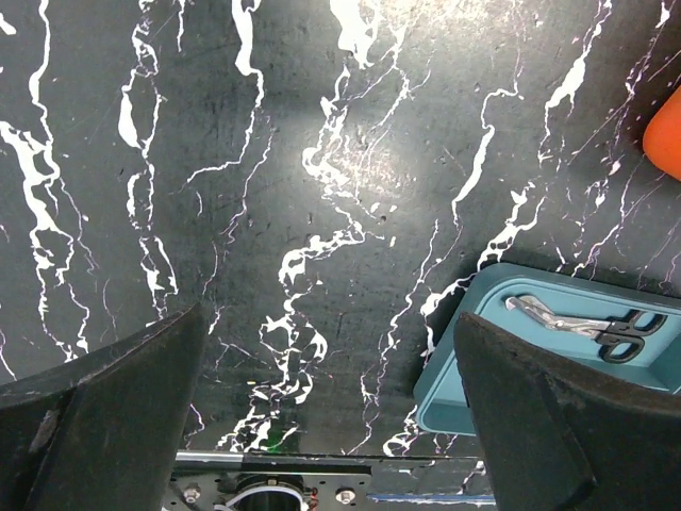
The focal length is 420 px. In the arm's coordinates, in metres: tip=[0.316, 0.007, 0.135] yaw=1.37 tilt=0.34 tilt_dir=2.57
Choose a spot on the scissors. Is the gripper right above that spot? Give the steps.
Scissors: pixel (613, 334)
Where the gripper would land: (306, 186)
Offset right in the picture ≈ 0.241 m
Offset up in the picture ≈ -0.134 m
Picture right, in the arm's axes = (cos(yaw), sin(yaw)) = (cos(1.37), sin(1.37)) = (0.199, 0.980)
Picture up, in the arm's axes = (-sin(yaw), cos(yaw)) = (-0.980, 0.199)
Move = offset right · picture right + offset up · picture up = 0.241 · (0.199, 0.980) + (-0.134) · (-0.980, 0.199) = (0.179, 0.210) m
Goal = tip + move = (0.316, 0.007) + (0.179, 0.210) = (0.495, 0.217) m
Length of the move = √(0.179² + 0.210²) = 0.276 m
Lined up (within 0.02 m)? 0.276 ≥ 0.02, so no
